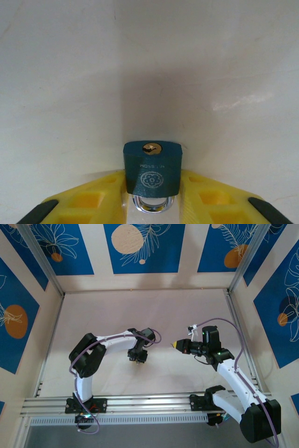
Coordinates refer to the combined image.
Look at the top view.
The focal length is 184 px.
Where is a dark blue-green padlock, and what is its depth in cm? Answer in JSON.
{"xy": [152, 160], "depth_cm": 7.3}
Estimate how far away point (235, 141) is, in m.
0.082
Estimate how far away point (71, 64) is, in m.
0.067
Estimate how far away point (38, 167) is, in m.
0.090
